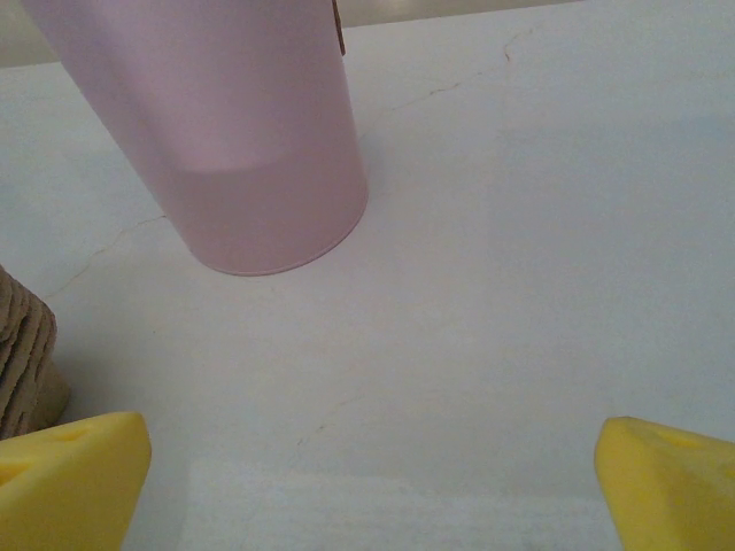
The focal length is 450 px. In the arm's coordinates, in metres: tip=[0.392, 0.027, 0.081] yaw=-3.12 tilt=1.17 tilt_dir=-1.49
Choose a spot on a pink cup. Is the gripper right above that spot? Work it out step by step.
Pink cup: at (221, 96)
Spot straight below the gripper: (399, 513)
Offset right in the picture ≈ -0.049 m
Offset up in the picture ≈ 0.109 m
Picture right, in the arm's axes = (cos(yaw), sin(yaw)) = (cos(-3.12), sin(-3.12)) = (-1.000, -0.022)
Picture up, in the arm's axes = (-sin(yaw), cos(yaw)) = (0.022, -1.000)
Move = offset right * picture right + offset up * picture up = -0.049 * (-1.000, -0.022) + 0.109 * (0.022, -1.000) = (0.051, -0.108) m
Goal = tip + move = (0.392, 0.027) + (0.051, -0.108) = (0.443, -0.081) m
Length of the move = sqrt(0.051^2 + (-0.108)^2) = 0.119 m
Lined up (within 0.02 m)? 0.119 >= 0.02, so no
